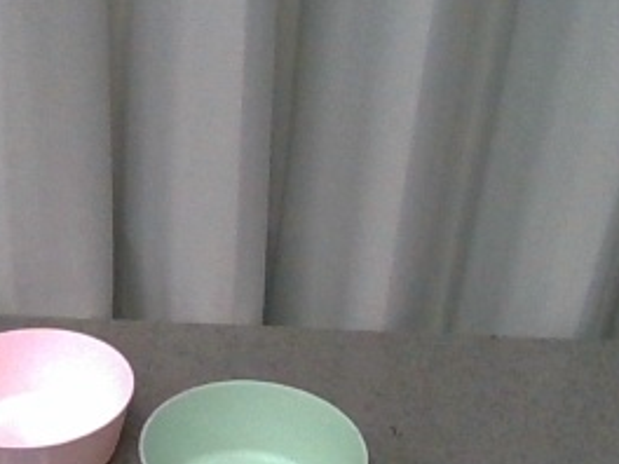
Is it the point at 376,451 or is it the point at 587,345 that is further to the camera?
the point at 587,345

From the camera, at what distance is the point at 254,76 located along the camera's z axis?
0.61 m

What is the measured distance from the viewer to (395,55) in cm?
63.8

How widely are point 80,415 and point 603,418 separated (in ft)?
1.09

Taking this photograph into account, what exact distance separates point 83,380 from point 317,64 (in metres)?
0.26

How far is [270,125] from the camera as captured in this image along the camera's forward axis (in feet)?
2.12

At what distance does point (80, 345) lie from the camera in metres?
0.57

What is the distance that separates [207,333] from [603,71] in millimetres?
313

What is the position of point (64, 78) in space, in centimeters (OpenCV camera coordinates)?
(-15.8, -10.0, 60.0)

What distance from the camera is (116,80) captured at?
2.080 feet

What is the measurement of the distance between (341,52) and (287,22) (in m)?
0.04

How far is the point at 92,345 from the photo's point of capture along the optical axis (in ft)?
1.87

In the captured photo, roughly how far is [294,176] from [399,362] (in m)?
0.15

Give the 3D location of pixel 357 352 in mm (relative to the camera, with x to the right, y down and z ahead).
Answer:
(33, 86, 672)

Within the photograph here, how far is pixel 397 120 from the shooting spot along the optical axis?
65.3cm

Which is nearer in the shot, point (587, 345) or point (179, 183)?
point (179, 183)

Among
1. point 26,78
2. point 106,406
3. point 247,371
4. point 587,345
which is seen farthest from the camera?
point 587,345

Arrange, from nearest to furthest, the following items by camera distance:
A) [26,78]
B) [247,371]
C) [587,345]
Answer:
[26,78] < [247,371] < [587,345]

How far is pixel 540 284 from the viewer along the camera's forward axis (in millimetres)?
726

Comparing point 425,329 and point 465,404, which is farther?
point 425,329

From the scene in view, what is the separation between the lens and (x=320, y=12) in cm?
63.9

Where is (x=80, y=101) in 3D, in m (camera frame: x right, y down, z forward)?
(-0.151, -0.087, 0.613)

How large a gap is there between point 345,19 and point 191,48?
0.340 feet
